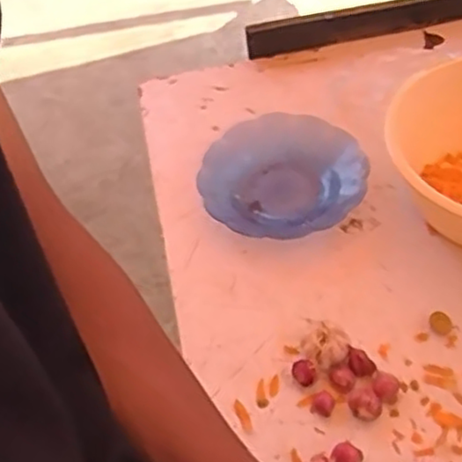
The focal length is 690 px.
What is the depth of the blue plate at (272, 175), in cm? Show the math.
Edges: (196, 176), (368, 175)
Actual size ≈ 19.3 cm
Apparent size = √((368 - 196)² + (176 - 175)²) = 172 px
Depth = focal length · actual size / apparent size = 690 · 19.3 / 172 = 77.4 cm
